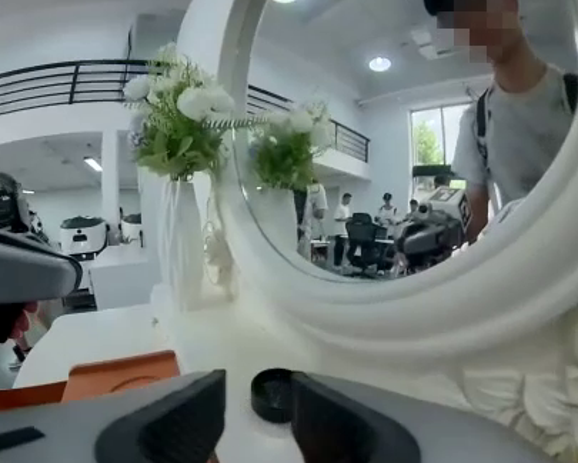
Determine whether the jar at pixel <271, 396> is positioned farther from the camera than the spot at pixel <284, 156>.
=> nope
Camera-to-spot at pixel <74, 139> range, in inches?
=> 88.5 inches
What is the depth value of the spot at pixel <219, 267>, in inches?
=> 14.8 inches
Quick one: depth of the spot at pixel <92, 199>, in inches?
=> 127.7 inches
